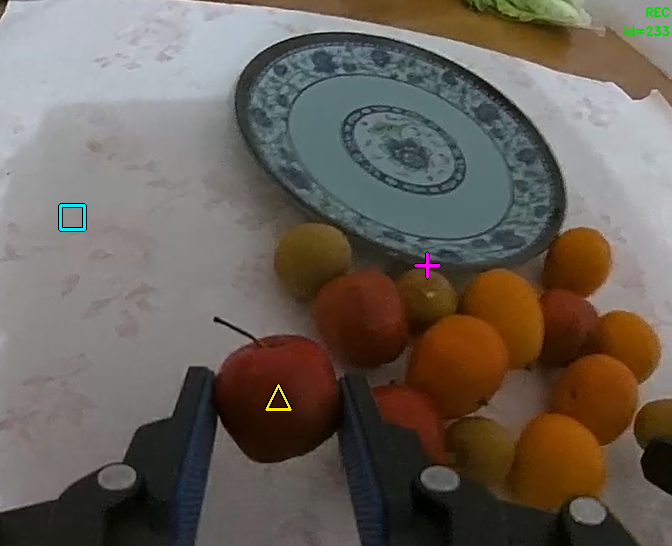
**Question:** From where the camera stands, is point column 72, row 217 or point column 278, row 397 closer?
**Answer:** point column 278, row 397

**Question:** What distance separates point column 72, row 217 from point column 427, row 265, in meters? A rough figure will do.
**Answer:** about 0.14 m

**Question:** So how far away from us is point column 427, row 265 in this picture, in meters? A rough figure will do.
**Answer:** about 0.19 m

